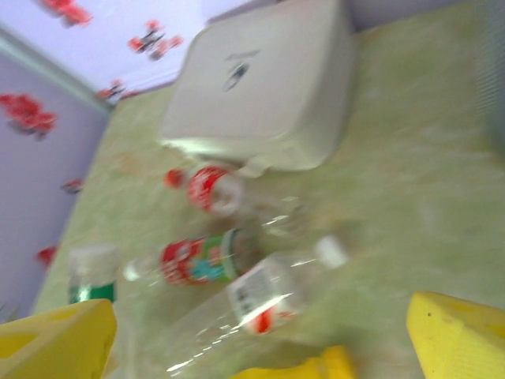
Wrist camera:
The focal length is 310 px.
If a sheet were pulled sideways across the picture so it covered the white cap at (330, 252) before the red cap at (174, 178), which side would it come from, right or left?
Right.
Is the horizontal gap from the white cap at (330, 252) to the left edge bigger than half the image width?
Yes.
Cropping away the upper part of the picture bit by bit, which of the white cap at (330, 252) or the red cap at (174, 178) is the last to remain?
The white cap.
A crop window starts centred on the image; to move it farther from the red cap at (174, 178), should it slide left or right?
Right.
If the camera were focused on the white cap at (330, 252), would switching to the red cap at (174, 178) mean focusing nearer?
No.
